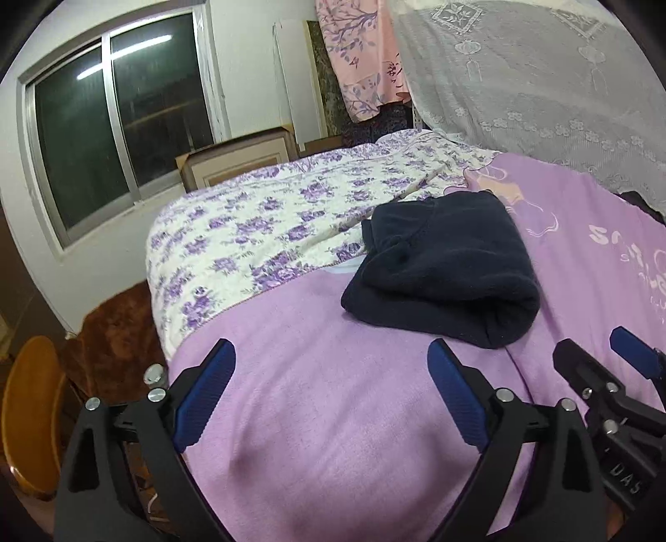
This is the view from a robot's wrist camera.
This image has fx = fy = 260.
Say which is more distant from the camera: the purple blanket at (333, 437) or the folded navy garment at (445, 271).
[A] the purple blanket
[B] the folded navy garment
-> [B]
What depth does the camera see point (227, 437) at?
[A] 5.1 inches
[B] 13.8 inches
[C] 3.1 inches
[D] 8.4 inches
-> [A]
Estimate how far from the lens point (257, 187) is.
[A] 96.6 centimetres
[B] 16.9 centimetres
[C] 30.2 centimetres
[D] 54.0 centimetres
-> [D]
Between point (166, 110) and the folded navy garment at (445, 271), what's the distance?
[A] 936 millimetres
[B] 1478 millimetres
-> [B]
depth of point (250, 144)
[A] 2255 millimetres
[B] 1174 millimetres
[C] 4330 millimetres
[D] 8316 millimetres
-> [B]
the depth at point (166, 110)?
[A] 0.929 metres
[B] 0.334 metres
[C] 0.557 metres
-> [A]
